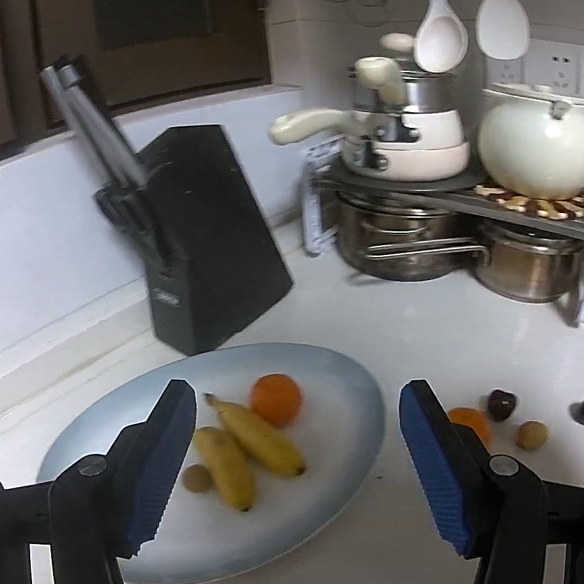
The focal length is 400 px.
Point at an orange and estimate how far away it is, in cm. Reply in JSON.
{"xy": [274, 399], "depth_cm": 32.4}
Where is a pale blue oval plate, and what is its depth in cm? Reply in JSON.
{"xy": [205, 541], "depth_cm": 24.1}
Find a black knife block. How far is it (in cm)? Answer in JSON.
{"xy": [223, 272], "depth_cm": 41.7}
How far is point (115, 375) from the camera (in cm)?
41.2
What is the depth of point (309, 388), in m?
0.37
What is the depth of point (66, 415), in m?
0.36
